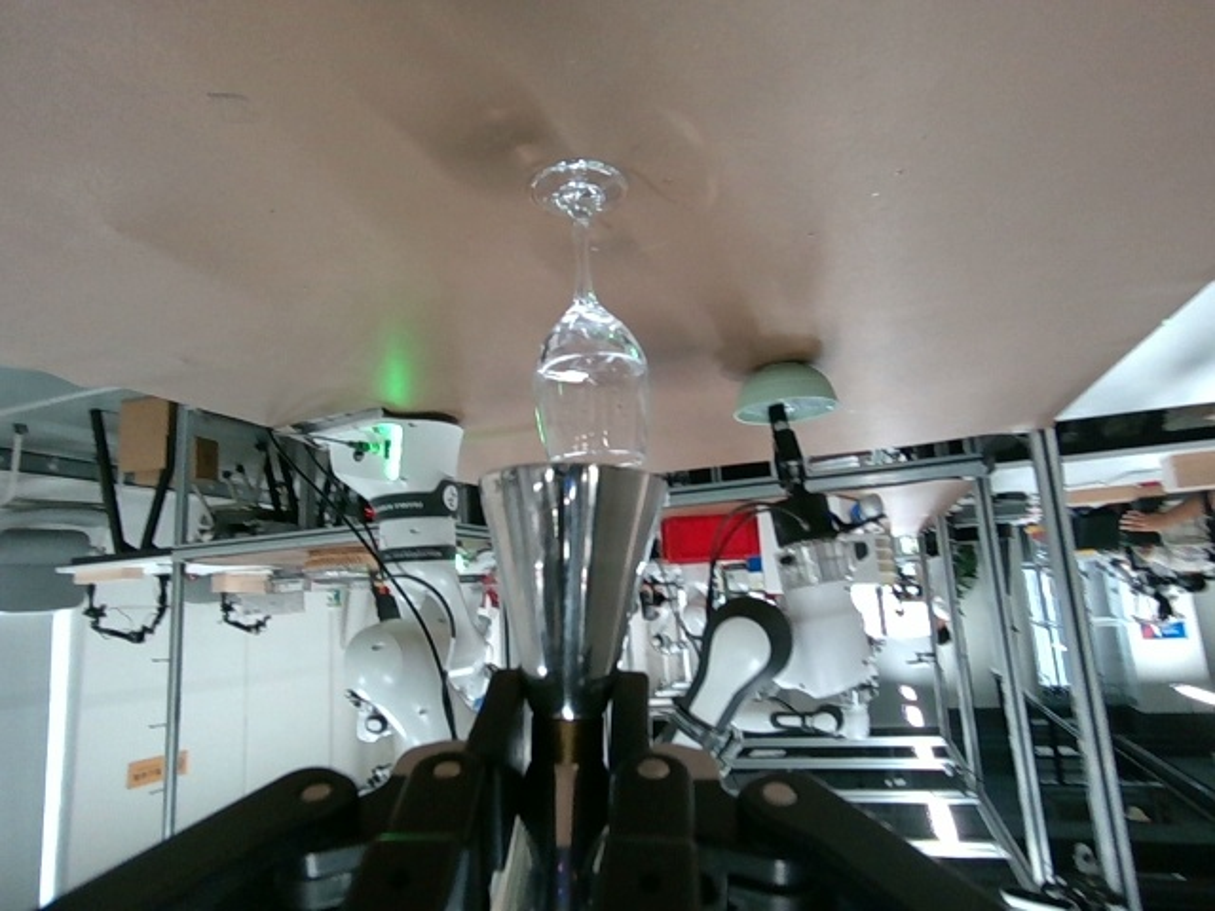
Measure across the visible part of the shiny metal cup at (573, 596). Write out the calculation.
Actual span ≈ 4.8 cm
Endpoints: (573, 464), (573, 718)
Span in pixels = 718 − 464 = 254 px
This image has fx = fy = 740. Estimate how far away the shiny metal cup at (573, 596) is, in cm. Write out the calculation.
Depth = focal length × actual span / span in pixels = 740 × 4.8 / 254 = 14.0 cm
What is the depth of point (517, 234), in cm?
57.0
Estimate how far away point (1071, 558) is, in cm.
140.1
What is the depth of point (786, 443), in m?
0.846
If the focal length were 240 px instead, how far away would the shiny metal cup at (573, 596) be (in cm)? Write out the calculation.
Depth = focal length × actual span / span in pixels = 240 × 4.8 / 254 = 4.5 cm
